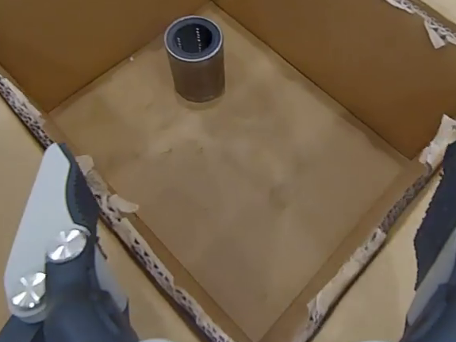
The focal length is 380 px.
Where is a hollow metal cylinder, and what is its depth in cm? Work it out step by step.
Location: (202, 74)
Opposite edges: (190, 16), (202, 101)
Size in the image = √((202 − 190)² + (101 − 16)²) = 86 px
Physical size ≈ 8.1 cm
Depth = focal length × physical size ÷ size in the image = 380 × 8.1 ÷ 86 = 35.8 cm
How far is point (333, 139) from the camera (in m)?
0.37
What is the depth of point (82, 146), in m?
0.35
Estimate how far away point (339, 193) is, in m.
0.34
